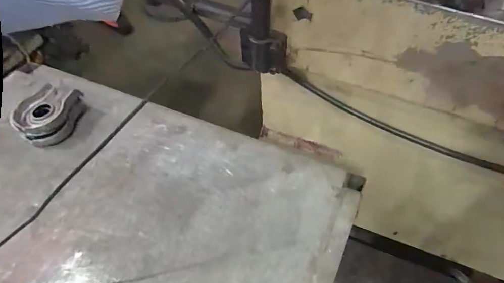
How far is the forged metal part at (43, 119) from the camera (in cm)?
71.7
